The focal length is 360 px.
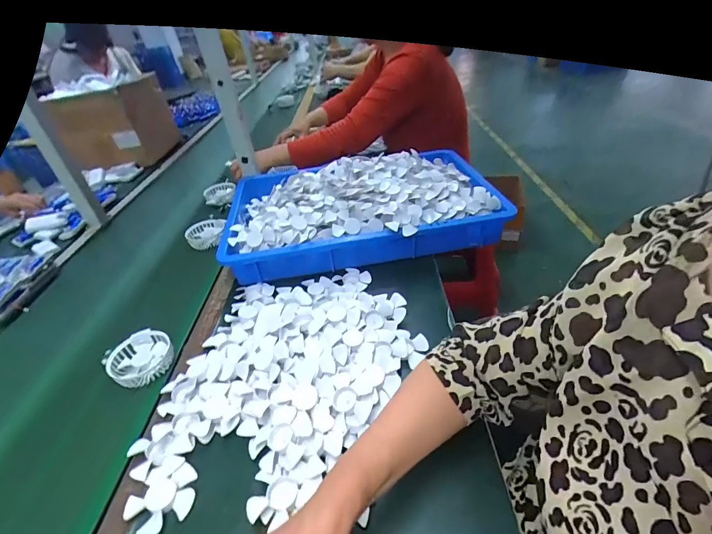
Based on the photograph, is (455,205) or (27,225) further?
(27,225)

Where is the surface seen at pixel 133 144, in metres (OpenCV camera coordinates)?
(-0.778, -0.428, 1.243)

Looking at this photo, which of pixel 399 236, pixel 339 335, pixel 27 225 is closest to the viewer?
pixel 339 335

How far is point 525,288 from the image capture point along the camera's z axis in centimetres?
175.7

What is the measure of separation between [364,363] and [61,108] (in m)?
1.36

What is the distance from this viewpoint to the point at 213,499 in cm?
39.3

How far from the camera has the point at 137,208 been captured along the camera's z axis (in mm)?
1143

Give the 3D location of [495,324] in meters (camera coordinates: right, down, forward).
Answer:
(0.144, 0.059, 0.368)

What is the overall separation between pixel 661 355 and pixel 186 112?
2.03 m

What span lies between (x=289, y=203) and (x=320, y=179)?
0.316ft

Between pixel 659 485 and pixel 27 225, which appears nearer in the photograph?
pixel 659 485

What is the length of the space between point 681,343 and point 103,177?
4.674 ft

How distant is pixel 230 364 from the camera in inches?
20.09

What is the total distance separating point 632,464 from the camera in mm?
221

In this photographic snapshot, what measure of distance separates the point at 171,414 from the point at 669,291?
526mm

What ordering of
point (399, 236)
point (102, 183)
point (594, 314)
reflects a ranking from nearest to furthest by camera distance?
point (594, 314) → point (399, 236) → point (102, 183)

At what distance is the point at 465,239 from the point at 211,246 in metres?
0.56

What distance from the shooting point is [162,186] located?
1195mm

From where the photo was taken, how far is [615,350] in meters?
0.24

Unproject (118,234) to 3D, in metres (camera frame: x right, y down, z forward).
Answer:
(-0.736, -0.102, 1.104)

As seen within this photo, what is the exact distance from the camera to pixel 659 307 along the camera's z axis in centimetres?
21.8

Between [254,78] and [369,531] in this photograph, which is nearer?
[369,531]

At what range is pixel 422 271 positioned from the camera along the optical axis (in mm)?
684
